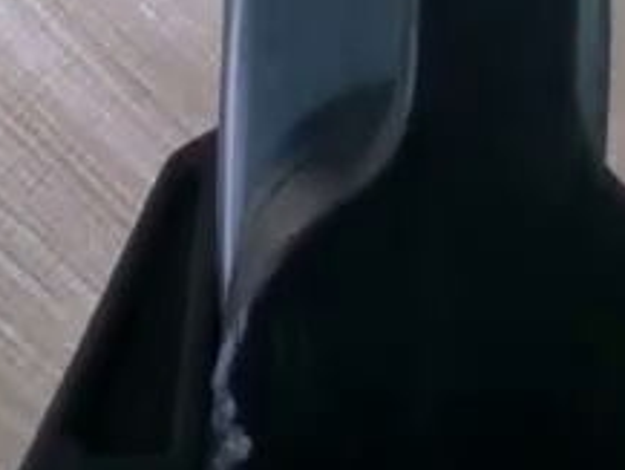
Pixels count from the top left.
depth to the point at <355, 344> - 0.06 meters
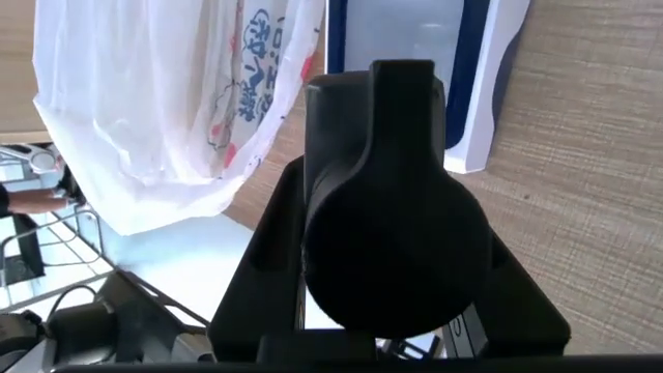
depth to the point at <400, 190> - 0.06 meters
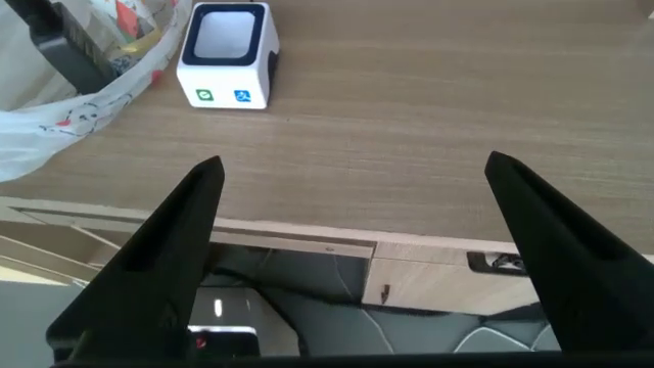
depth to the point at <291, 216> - 0.33 meters
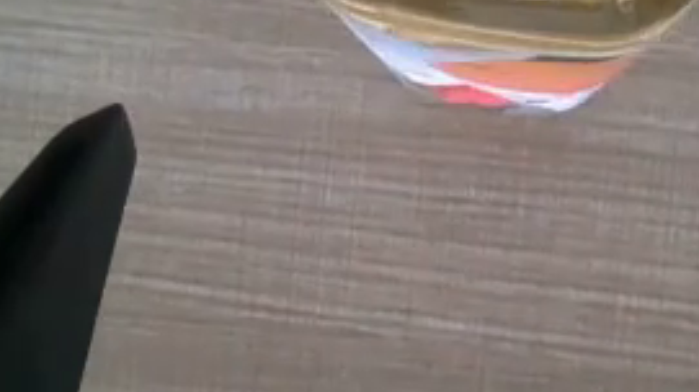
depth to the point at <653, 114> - 0.23 meters
